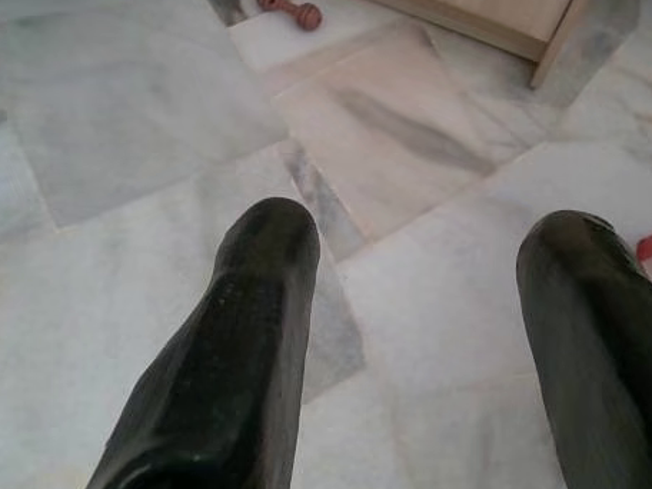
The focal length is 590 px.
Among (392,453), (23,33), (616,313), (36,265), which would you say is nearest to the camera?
(616,313)

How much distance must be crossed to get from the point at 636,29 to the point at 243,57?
690 millimetres

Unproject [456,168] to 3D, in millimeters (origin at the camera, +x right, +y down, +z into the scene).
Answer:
(184, -107, 803)

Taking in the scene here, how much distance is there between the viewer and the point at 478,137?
32.67 inches

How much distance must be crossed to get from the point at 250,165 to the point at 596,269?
0.73m

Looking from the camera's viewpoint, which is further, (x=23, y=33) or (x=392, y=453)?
(x=23, y=33)

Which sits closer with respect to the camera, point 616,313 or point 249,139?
point 616,313

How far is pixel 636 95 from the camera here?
0.89m

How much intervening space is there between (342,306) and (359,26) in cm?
47.8

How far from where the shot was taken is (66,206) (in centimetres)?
74.1

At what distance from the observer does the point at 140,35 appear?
885mm

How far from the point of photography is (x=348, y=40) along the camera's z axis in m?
0.90

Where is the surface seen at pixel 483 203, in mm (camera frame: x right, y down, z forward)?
(216, -55, 780)

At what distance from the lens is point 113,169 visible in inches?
30.41

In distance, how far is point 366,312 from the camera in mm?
693

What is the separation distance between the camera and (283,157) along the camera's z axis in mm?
792

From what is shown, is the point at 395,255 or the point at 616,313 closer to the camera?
the point at 616,313

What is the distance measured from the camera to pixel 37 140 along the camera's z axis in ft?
2.59

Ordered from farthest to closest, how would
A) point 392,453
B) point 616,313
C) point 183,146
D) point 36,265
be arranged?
1. point 183,146
2. point 36,265
3. point 392,453
4. point 616,313

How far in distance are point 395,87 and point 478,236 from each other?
0.27 m

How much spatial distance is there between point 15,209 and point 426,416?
0.55 metres

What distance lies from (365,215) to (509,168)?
8.99 inches

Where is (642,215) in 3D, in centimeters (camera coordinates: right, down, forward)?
(45.1, -4.1, 78.8)
